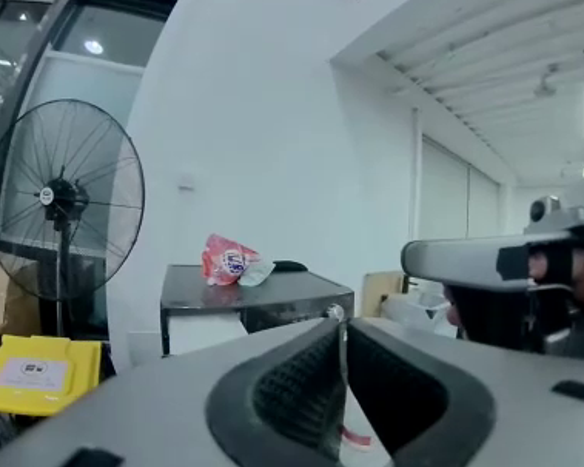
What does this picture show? A black gripper reaches over a grey surface in a white-walled room, with a red and white package on a dark cabinet and a large fan on the left.
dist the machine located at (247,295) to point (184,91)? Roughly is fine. about 117 centimetres
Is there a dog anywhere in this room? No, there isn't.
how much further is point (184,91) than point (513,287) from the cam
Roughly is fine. about 106 centimetres
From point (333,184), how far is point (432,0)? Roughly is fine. about 137 centimetres
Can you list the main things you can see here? A large fan, a yellow container, a dark cabinet, a red and white package, a black gripper
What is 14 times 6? 84
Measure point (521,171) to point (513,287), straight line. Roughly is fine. about 536 centimetres
